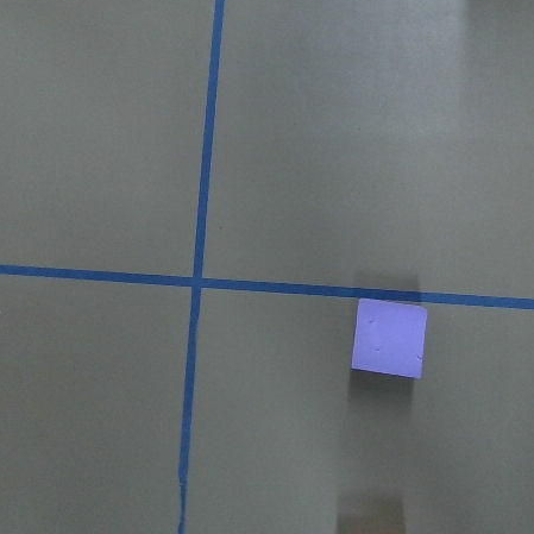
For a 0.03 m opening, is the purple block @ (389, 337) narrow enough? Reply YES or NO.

NO

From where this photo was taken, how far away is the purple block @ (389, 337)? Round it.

From the lens, the purple block @ (389, 337) is about 48 cm away.

